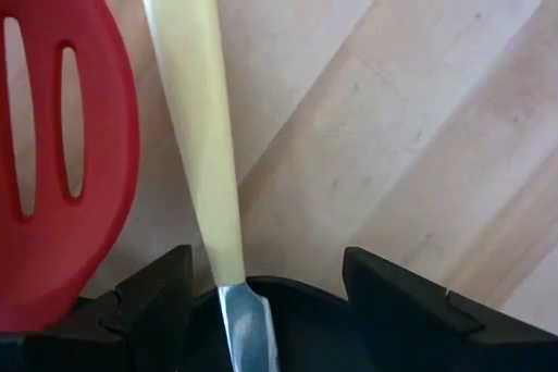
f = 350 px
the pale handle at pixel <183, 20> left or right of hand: Left.
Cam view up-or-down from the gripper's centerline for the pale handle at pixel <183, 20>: Up.
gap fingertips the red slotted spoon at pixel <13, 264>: 6.9 cm.
